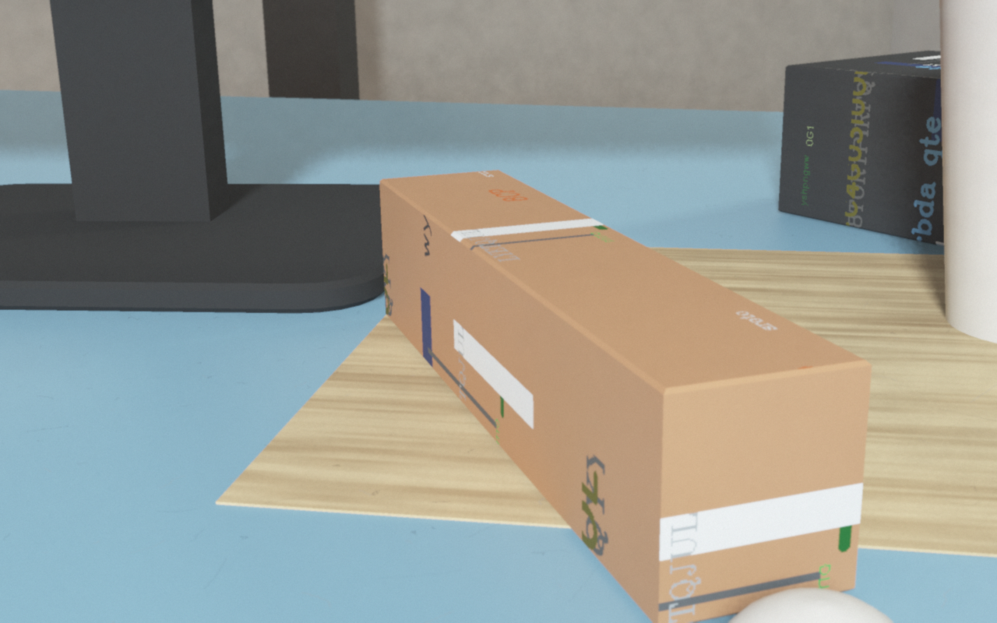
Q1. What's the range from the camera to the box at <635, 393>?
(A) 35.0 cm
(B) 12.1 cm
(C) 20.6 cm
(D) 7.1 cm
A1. (C) 20.6 cm

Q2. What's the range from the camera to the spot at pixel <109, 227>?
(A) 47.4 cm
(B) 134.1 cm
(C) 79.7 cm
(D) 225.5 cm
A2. (A) 47.4 cm

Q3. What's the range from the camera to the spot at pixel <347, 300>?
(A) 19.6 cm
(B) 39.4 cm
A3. (B) 39.4 cm

